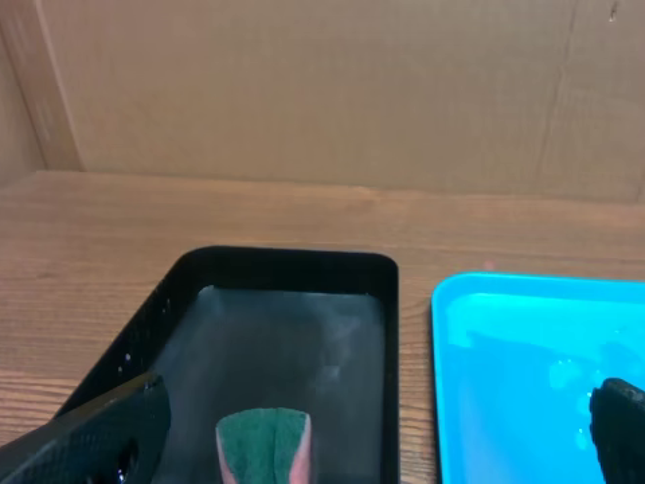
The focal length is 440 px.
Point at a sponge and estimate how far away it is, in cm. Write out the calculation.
Pixel: (262, 434)
Edges: (218, 446), (309, 446)
Size in pixels = 309 − 218 = 91 px
True size ≈ 4.9 cm
Distance = focal length × true size / size in pixels = 440 × 4.9 / 91 = 23.7 cm
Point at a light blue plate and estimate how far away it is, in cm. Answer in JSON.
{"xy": [536, 335], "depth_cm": 35.9}
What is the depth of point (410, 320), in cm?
37.5
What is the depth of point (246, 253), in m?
0.384
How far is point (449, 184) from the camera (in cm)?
61.9
